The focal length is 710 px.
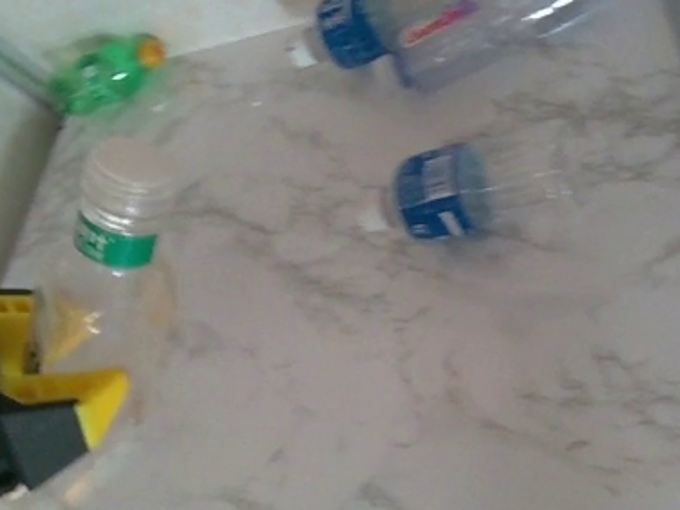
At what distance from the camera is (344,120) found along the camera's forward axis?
2.127 ft

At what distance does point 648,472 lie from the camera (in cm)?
39.3

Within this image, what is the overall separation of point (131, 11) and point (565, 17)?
1.536ft

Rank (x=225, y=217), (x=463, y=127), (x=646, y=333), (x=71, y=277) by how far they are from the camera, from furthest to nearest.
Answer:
1. (x=225, y=217)
2. (x=463, y=127)
3. (x=646, y=333)
4. (x=71, y=277)

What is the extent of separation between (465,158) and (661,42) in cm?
16.5

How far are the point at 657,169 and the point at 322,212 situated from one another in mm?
268

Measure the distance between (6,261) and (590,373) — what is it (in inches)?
28.90

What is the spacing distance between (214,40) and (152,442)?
0.445 metres

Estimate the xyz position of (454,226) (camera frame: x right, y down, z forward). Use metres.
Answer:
(0.080, -0.019, 0.497)

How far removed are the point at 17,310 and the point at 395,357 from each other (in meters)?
0.255

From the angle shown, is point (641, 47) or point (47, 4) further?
point (47, 4)

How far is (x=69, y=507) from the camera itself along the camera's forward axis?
0.628 meters

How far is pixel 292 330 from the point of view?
1.894ft

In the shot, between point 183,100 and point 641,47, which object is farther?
point 183,100

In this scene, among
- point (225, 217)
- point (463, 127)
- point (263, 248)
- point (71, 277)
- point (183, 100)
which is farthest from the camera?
point (183, 100)

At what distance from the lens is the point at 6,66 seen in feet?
3.022

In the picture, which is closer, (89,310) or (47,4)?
(89,310)

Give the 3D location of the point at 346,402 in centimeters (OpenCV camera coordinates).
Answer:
(0.5, 10.9, 52.1)

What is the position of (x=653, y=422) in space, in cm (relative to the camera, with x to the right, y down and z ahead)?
(18.2, 9.7, 40.3)

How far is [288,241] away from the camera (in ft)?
2.043

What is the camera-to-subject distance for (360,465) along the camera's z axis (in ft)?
1.613

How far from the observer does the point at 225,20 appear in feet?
2.512

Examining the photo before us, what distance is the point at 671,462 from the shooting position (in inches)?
15.30
